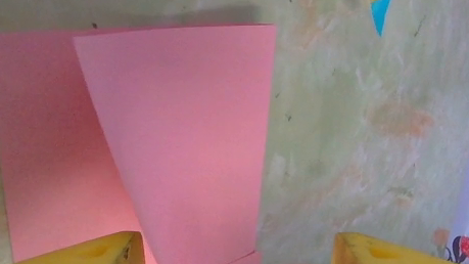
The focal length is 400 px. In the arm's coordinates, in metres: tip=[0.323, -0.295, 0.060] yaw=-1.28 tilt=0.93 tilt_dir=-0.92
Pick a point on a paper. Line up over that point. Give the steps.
Paper: pixel (67, 199)
Going straight down, the gripper lands at: (130, 180)
Offset right in the picture ≈ -0.017 m
Offset up in the picture ≈ -0.001 m
Picture right, in the arm's axes = (cos(yaw), sin(yaw)) = (cos(-1.28), sin(-1.28)) = (0.287, -0.958)
Picture up, in the arm's axes = (-sin(yaw), cos(yaw)) = (0.958, 0.287)
Move = offset right · picture right + offset up · picture up = -0.017 · (0.287, -0.958) + (-0.001) · (0.958, 0.287) = (-0.006, 0.016) m
Goal = tip + move = (0.323, -0.295) + (-0.006, 0.016) = (0.317, -0.279) m
Distance to move = √((-0.006)² + 0.016²) = 0.017 m
Lined up already (within 0.02 m)? 0.017 < 0.02, so yes
